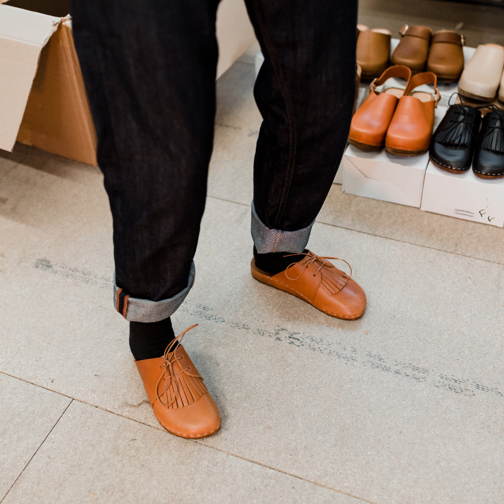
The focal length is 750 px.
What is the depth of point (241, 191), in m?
1.939
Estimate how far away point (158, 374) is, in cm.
144.4
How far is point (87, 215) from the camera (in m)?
1.857
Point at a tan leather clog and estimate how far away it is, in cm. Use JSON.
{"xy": [179, 393], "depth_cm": 142.8}
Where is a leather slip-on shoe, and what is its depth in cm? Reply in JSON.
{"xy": [318, 285], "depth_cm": 160.2}
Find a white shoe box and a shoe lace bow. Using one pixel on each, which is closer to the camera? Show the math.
White shoe box: at (386, 172), depth ≈ 184.6 cm
Shoe lace bow: at (171, 369), depth ≈ 144.1 cm
Comparison: 144.1 < 184.6
Answer: shoe lace bow
